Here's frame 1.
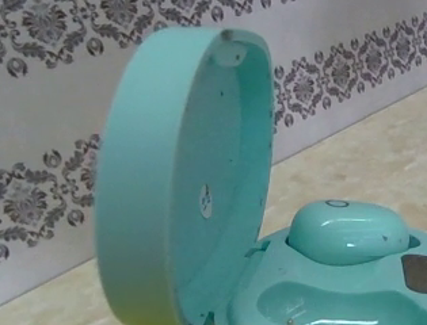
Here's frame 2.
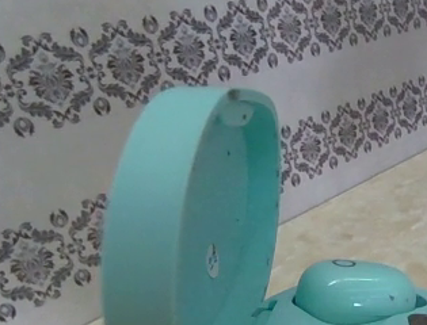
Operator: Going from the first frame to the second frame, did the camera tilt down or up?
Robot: Up.
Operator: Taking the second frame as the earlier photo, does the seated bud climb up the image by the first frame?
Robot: Yes.
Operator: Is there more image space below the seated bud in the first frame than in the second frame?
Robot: Yes.
